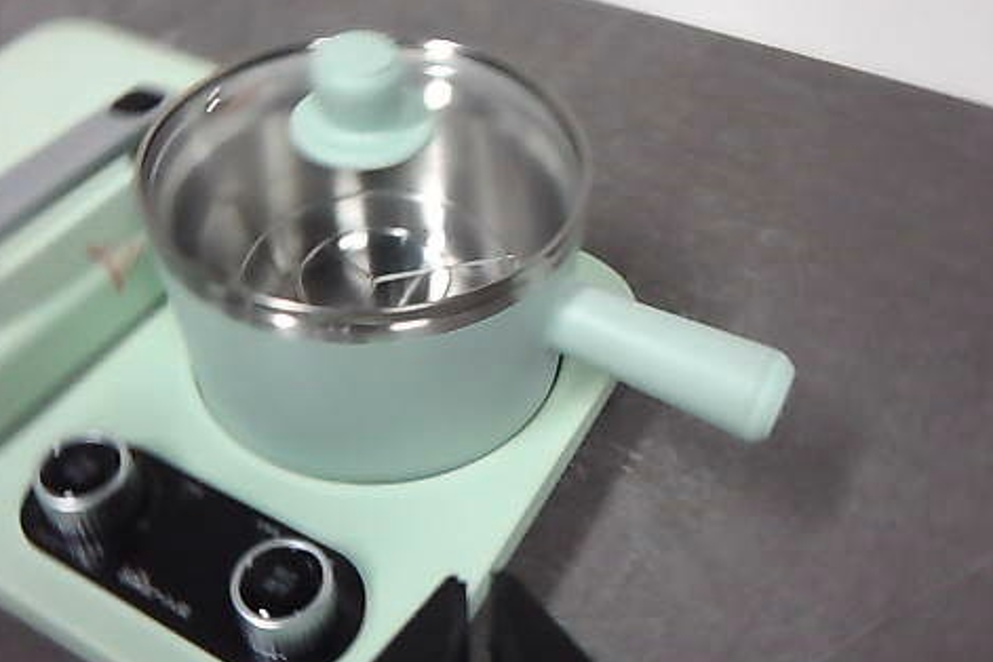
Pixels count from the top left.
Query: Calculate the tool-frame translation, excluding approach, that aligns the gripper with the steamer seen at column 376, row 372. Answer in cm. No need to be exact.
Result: It's 3 centimeters left and 4 centimeters down.
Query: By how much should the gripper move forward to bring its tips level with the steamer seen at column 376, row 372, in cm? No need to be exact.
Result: 18 centimeters or so.
